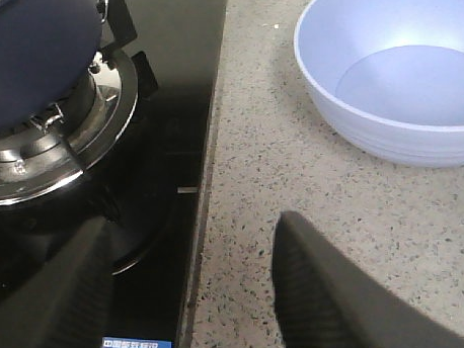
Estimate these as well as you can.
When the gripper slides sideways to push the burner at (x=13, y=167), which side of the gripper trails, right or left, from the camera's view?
Right.
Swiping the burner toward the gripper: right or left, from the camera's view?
Right.
